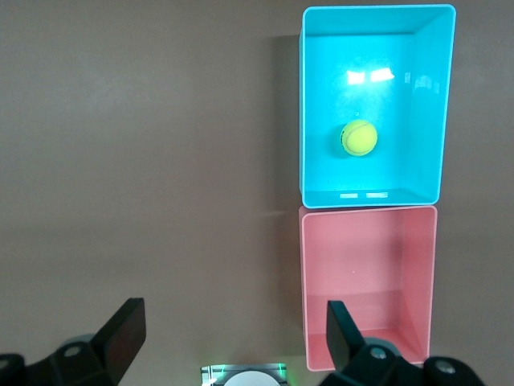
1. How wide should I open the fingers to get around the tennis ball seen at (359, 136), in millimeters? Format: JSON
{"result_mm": 64}
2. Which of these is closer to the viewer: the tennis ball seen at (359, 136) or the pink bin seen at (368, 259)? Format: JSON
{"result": "tennis ball"}
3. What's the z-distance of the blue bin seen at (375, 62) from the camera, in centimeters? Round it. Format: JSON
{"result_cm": 59}
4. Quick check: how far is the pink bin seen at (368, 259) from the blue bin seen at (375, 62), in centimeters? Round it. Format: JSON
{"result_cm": 40}
